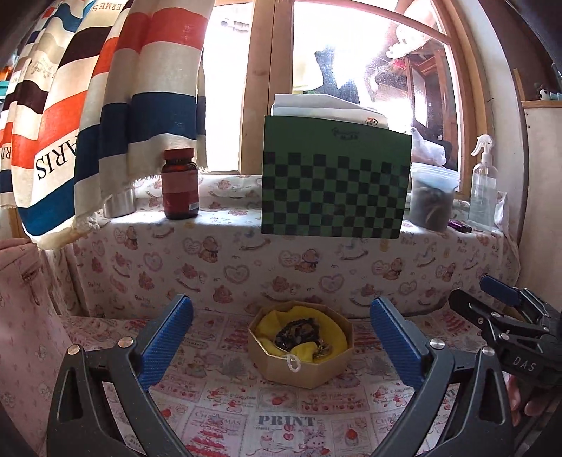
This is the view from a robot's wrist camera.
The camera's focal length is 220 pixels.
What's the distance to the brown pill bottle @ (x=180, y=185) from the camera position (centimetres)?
27.3 centimetres

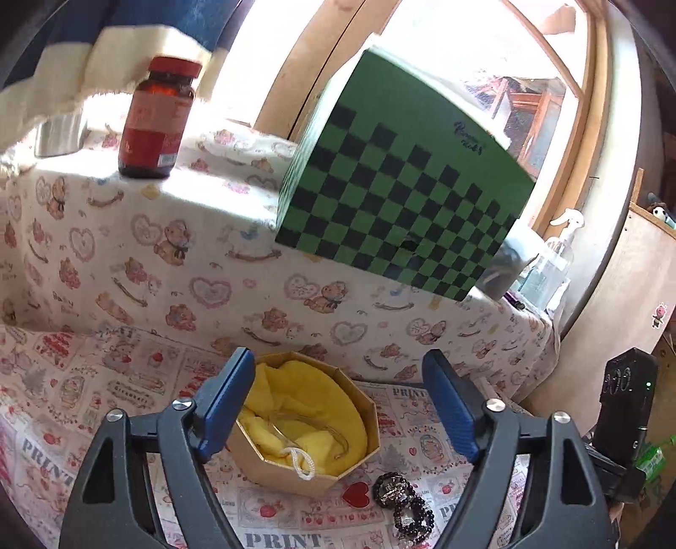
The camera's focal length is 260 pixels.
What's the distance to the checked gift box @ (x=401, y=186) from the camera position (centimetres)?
14.9 centimetres

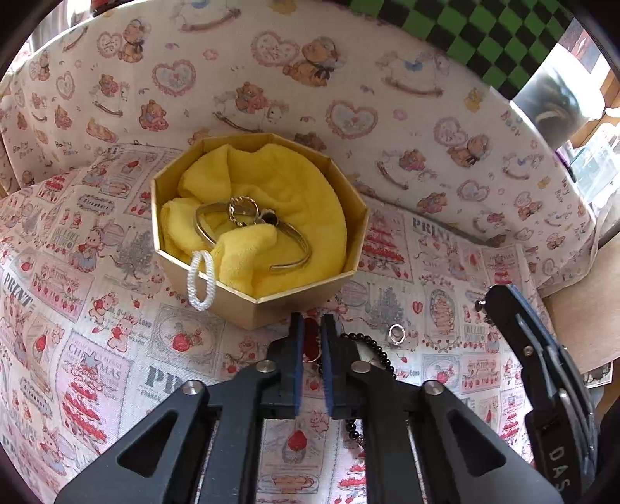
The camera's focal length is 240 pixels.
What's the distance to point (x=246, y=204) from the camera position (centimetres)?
14.8 centimetres

